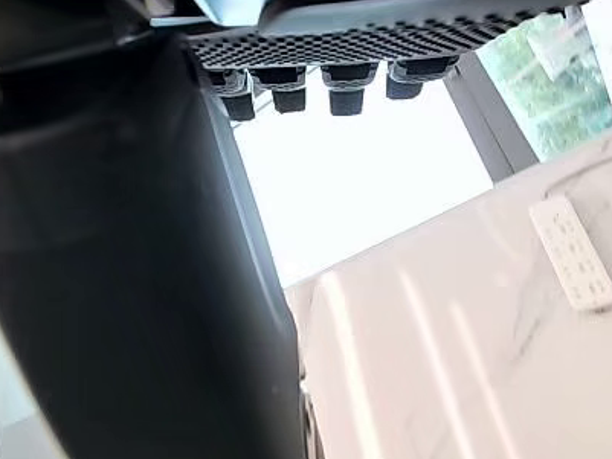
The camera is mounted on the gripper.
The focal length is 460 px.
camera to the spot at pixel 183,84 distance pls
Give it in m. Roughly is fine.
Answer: ~0.06 m.
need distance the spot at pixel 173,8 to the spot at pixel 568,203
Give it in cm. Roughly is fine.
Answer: ~94 cm.
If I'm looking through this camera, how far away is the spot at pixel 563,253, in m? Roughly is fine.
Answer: ~0.83 m.
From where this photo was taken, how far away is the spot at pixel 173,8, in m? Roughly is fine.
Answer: ~0.06 m.
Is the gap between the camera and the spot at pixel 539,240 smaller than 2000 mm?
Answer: Yes.
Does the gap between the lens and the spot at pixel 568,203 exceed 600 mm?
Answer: Yes.
